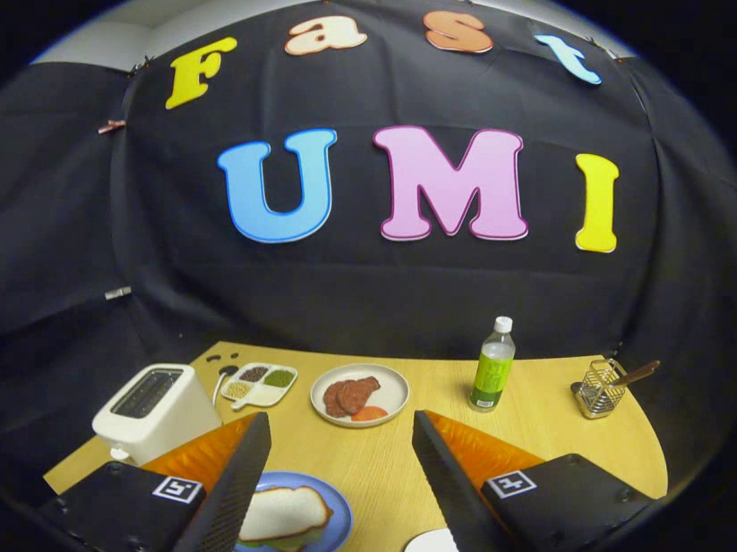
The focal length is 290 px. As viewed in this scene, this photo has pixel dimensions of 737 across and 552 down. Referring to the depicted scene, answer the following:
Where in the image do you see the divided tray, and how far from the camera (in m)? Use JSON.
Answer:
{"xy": [261, 384], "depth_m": 0.588}

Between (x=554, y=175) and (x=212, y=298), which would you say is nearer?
(x=554, y=175)

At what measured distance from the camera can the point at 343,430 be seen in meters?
0.461

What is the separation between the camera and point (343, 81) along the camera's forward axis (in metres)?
0.597

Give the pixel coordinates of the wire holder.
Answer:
[598, 389]

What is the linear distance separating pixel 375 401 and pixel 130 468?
0.546m

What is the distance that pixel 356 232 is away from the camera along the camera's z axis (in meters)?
0.696

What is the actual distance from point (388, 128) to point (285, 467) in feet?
2.674

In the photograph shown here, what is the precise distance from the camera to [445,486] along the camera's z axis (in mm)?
82

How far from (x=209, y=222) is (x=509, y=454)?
0.900 metres

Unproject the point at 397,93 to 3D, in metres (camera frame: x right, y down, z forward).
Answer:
(0.081, -0.516, 0.584)

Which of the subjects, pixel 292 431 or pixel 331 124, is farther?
pixel 331 124

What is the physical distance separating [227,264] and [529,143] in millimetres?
896

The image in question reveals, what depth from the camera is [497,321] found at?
45.1cm

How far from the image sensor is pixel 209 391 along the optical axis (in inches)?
22.17

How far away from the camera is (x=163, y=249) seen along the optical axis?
82.6 cm

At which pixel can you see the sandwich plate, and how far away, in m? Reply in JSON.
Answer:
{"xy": [336, 517], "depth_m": 0.253}

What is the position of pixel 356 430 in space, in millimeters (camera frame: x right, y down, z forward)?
(-16, 318, 460)

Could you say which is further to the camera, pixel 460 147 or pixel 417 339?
pixel 417 339

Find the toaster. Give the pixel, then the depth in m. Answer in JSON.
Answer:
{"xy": [155, 411], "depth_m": 0.287}

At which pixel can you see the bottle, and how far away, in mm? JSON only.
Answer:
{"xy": [492, 365], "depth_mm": 442}

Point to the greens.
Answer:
(293,545)

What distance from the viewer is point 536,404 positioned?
47.3 centimetres
